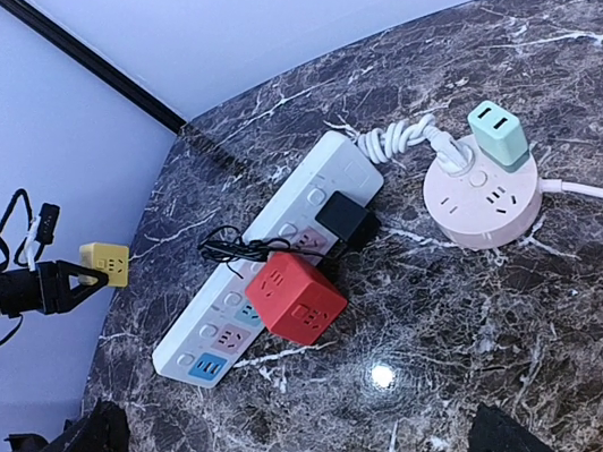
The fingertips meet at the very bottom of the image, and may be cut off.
Looking at the image, how far left or right of the fingertips is the strip @ <329, 186>? (in cm) Answer in a sentence.
The lateral shift required before the jaws line up with the strip @ <329, 186> is 1.9 cm right.
If the hand keeps moving straight where it points, how far until the fingertips are level with the strip @ <329, 186>? (in cm) Answer in a sentence.
To be level with the strip @ <329, 186>, the gripper must still advance 28.0 cm.
